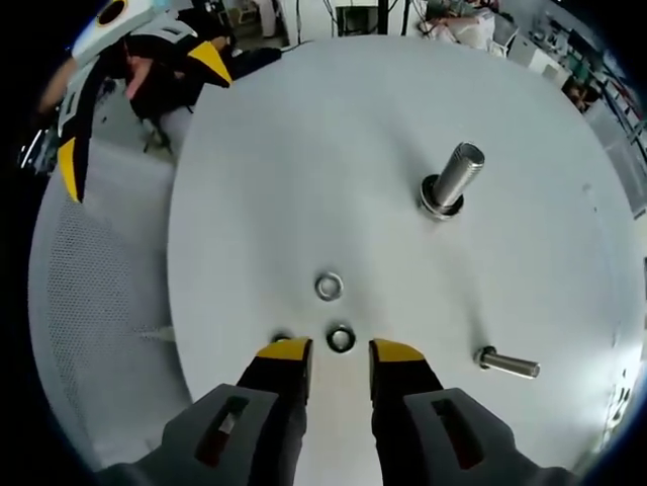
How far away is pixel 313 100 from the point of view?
205mm

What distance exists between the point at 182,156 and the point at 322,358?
0.895ft

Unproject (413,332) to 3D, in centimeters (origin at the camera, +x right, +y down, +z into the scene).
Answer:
(5.5, 5.7, 12.9)

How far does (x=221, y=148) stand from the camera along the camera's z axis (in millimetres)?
197

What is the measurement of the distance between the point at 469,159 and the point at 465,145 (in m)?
0.011

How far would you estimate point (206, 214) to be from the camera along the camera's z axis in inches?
6.78

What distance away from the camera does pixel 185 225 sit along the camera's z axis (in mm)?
172

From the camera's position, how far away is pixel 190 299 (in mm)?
150

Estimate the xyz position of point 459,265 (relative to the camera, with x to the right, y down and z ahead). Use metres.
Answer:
(0.095, 0.014, 0.139)

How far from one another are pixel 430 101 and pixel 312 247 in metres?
0.222

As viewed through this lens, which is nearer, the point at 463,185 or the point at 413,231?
the point at 463,185

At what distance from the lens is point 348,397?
4.72 inches

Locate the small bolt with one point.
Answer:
(509, 362)

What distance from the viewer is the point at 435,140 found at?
6.88 inches

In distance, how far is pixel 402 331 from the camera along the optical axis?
0.428 ft

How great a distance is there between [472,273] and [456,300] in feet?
0.081

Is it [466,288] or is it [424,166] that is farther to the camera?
[424,166]

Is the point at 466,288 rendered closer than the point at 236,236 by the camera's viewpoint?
Yes
